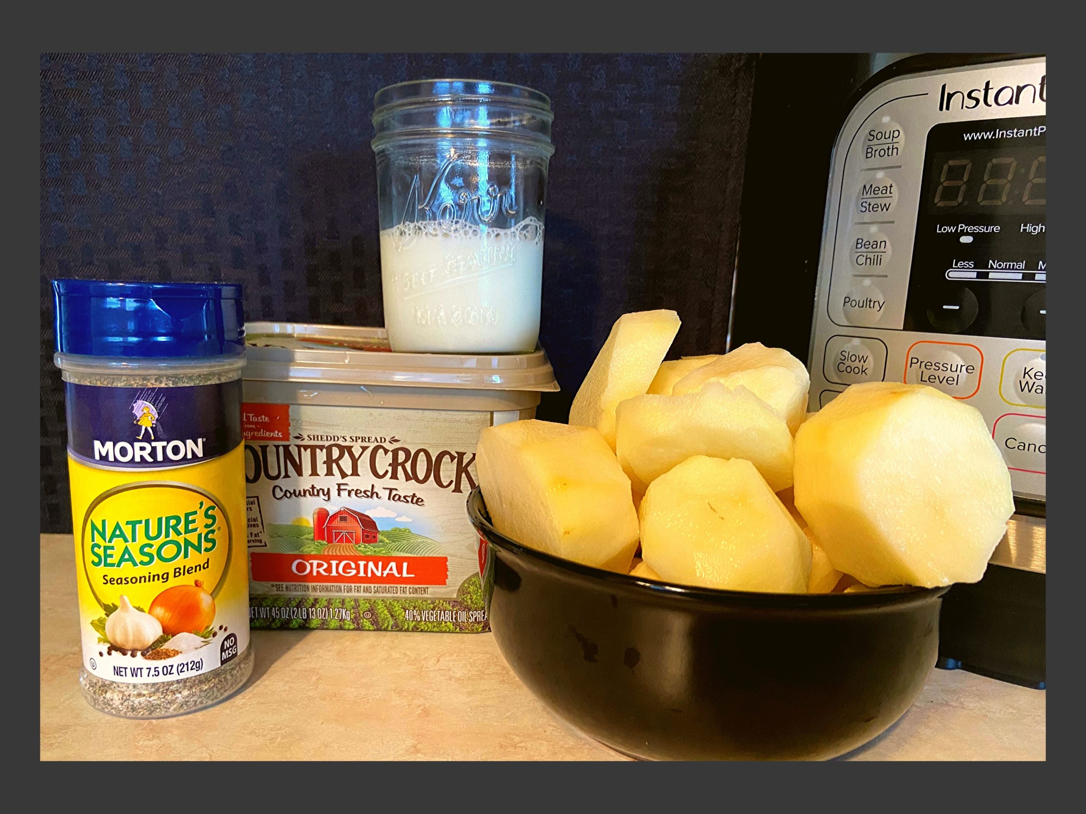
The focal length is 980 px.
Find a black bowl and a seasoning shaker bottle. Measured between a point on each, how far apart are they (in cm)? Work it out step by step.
Black bowl: at (706, 658), depth ≈ 32.4 cm
Seasoning shaker bottle: at (158, 492), depth ≈ 38.2 cm
Gap across the image ≈ 21.1 cm
Depth gap = 38.2 - 32.4 = 5.8 cm
Distance = sqrt(gap across the image^2 + depth gap^2) = sqrt(21.1^2 + 5.8^2) = 21.9 cm
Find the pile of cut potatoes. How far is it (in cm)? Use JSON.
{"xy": [749, 475], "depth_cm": 33.8}
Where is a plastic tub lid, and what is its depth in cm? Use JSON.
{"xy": [379, 361], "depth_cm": 43.8}
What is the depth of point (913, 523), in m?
0.33
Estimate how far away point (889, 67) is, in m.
0.43
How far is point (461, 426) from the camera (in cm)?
44.4
